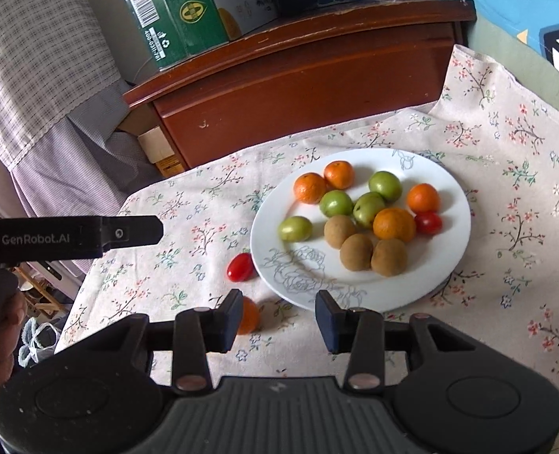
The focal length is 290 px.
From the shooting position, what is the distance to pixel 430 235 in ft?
0.729

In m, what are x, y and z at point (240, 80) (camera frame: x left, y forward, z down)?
(0.051, 0.350, -0.193)

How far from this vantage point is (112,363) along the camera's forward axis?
57mm

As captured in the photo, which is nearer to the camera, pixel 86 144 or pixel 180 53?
pixel 180 53

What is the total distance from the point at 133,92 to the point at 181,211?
0.190 meters

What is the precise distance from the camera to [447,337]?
2.81 inches

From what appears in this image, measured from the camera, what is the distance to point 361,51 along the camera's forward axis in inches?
12.18

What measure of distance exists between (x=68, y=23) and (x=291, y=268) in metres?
0.691

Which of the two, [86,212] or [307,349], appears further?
[86,212]

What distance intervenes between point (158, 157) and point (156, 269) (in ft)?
1.160

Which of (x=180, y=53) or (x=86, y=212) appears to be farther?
(x=86, y=212)

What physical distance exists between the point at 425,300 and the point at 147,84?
409 mm

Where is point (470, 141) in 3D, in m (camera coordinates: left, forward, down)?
(-0.232, 0.290, -0.103)

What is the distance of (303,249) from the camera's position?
266mm

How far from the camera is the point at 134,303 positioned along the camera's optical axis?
0.961 ft

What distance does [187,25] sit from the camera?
0.943ft

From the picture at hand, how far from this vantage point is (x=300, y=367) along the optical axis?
0.192 metres
